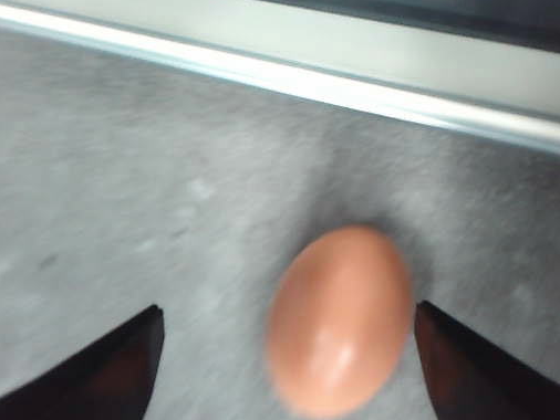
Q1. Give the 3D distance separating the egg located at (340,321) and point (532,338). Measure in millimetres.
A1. 72 millimetres

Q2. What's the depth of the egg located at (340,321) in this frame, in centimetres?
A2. 14.7 centimetres

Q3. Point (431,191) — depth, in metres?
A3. 0.186 metres

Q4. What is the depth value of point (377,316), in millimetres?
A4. 147 millimetres

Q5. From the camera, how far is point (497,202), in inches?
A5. 7.1 inches

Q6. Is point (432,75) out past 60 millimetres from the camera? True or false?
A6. True

